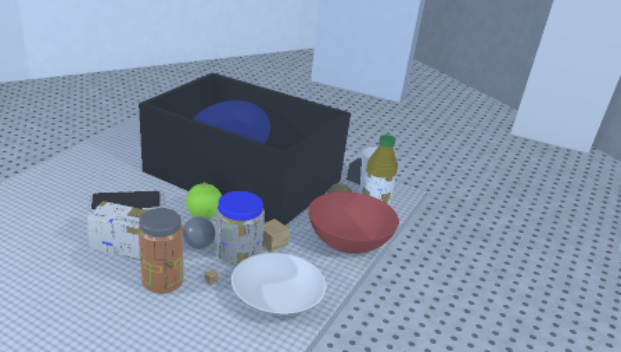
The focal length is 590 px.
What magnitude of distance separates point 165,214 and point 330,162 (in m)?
0.456

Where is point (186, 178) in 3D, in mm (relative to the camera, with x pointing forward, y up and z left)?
(1269, -3, 270)

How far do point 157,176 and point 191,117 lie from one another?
189 millimetres

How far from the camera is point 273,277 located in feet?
3.439

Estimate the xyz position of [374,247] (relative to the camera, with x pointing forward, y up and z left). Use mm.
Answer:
(1108, -132, -116)

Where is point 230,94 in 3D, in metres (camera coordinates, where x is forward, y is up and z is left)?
(1.442, 0.198, 0.195)

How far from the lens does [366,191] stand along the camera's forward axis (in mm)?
1228

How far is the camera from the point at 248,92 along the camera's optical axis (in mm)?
1411

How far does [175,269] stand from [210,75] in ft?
2.046

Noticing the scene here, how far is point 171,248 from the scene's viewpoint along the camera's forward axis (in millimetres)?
937

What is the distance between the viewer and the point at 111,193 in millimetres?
1227

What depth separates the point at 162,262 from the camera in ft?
3.090

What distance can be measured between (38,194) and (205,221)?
414 millimetres

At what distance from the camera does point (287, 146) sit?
55.65 inches

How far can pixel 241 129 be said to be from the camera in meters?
1.345

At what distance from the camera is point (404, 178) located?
2.822 metres
